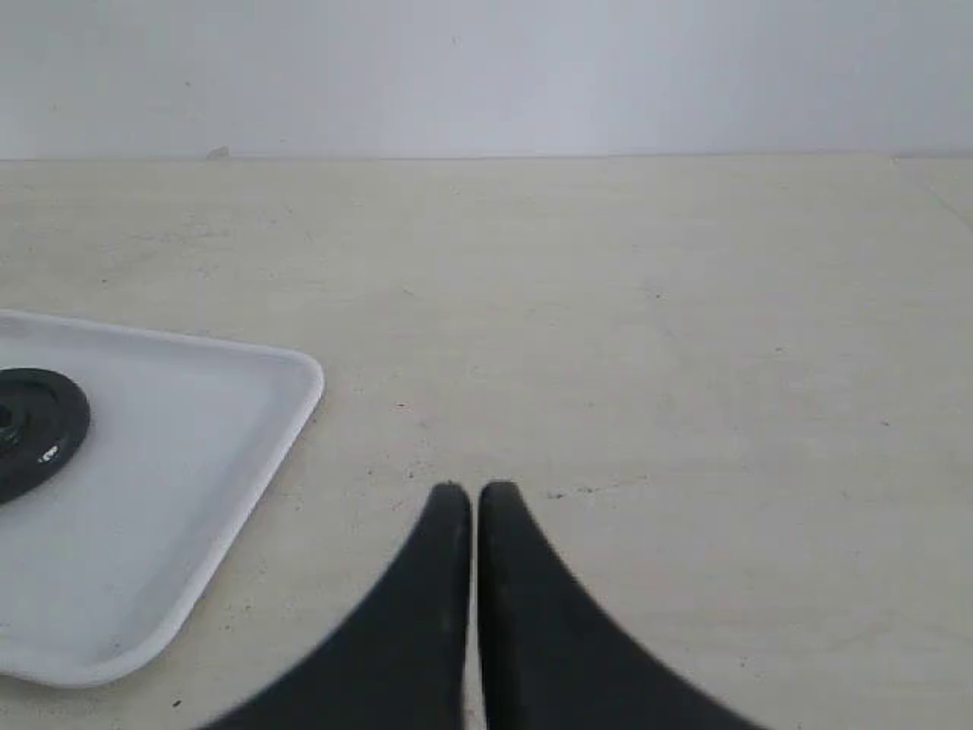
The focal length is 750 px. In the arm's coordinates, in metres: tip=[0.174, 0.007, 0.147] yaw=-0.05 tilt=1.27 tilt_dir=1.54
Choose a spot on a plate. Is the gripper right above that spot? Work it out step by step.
Plate: pixel (34, 431)
Where the gripper would land: below the picture
Offset right in the picture: about -0.219 m
Offset up in the picture: about 0.185 m
Picture right, in the arm's axes = (cos(yaw), sin(yaw)) = (cos(-0.05), sin(-0.05)) = (0.999, -0.050)
Picture up, in the arm's axes = (-sin(yaw), cos(yaw)) = (0.050, 0.999)
Move = offset right * picture right + offset up * picture up = -0.219 * (0.999, -0.050) + 0.185 * (0.050, 0.999) = (-0.210, 0.196) m
Goal = tip + move = (0.174, 0.007) + (-0.210, 0.196) = (-0.036, 0.203) m
Length of the move = sqrt((-0.210)^2 + 0.196^2) = 0.287 m
Lined up (within 0.02 m)? 0.287 >= 0.02, so no
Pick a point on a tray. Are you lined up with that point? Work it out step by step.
Tray: pixel (184, 504)
Where the gripper would land: below the picture
Offset right in the picture: about -0.139 m
Offset up in the picture: about 0.150 m
Picture right, in the arm's axes = (cos(yaw), sin(yaw)) = (cos(-0.05), sin(-0.05)) = (0.999, -0.050)
Picture up, in the arm's axes = (-sin(yaw), cos(yaw)) = (0.050, 0.999)
Move = offset right * picture right + offset up * picture up = -0.139 * (0.999, -0.050) + 0.150 * (0.050, 0.999) = (-0.131, 0.157) m
Goal = tip + move = (0.174, 0.007) + (-0.131, 0.157) = (0.043, 0.164) m
Length of the move = sqrt((-0.131)^2 + 0.157^2) = 0.204 m
Lined up (within 0.02 m)? 0.204 >= 0.02, so no
